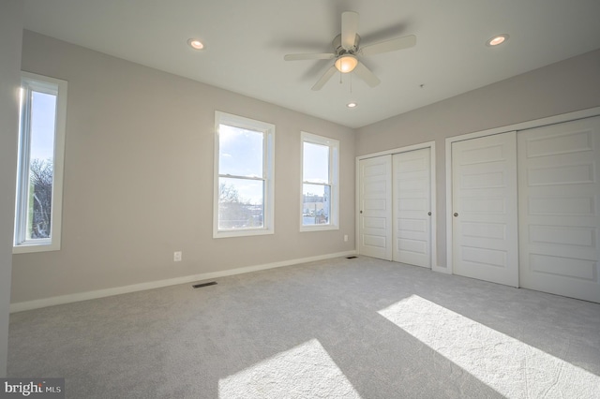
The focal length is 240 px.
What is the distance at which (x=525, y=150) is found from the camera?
3.13 metres

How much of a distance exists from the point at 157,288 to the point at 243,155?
2.20 meters

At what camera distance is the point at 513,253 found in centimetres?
318

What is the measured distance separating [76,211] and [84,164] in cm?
52

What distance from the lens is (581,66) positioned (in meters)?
2.69

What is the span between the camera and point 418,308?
243 cm

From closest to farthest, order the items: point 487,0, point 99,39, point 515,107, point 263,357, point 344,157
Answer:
1. point 263,357
2. point 487,0
3. point 99,39
4. point 515,107
5. point 344,157

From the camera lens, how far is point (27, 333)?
1.88 meters

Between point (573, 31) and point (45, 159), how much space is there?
5517 mm

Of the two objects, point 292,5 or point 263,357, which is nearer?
point 263,357

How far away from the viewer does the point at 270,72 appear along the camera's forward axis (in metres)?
3.09

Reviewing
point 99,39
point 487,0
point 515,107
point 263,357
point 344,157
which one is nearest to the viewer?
point 263,357

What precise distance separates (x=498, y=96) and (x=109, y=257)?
5421 mm

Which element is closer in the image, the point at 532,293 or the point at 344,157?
the point at 532,293

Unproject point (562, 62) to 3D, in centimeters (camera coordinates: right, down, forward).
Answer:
(311, -163, 280)

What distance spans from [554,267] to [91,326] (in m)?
4.97

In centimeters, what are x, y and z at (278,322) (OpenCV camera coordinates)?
(-19, 111, 213)

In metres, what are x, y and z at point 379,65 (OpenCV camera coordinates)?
(0.97, -1.65, 2.89)

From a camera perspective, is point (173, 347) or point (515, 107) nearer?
point (173, 347)

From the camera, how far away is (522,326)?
2078mm

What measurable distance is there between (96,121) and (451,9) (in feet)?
12.4

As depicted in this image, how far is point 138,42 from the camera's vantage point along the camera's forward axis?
2.54 m

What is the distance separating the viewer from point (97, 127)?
267 centimetres
